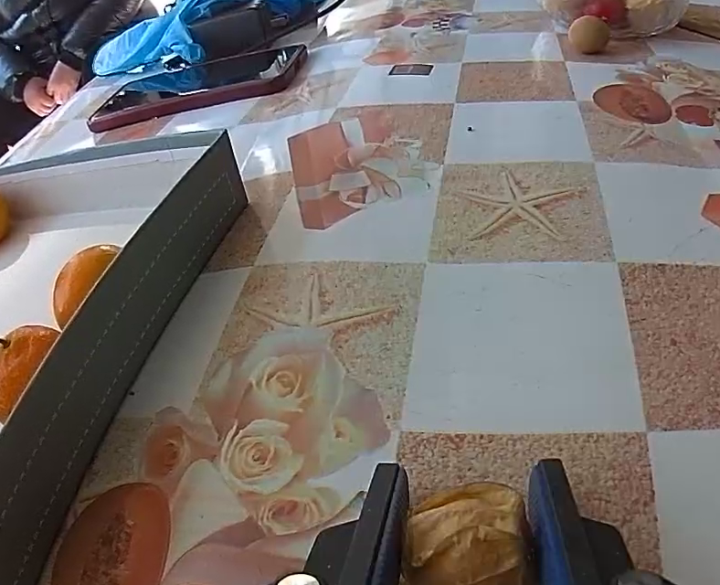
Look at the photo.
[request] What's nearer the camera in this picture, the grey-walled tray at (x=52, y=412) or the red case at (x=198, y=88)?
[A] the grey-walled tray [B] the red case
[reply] A
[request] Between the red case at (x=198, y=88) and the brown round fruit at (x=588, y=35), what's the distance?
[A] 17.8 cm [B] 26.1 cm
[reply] B
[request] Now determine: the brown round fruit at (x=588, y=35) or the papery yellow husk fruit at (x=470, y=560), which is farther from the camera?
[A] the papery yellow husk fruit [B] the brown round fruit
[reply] B
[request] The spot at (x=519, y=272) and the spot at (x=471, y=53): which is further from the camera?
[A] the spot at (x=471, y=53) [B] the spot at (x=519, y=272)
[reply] A
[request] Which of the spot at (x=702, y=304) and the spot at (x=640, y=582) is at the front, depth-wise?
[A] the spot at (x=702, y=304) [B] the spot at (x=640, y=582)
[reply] B
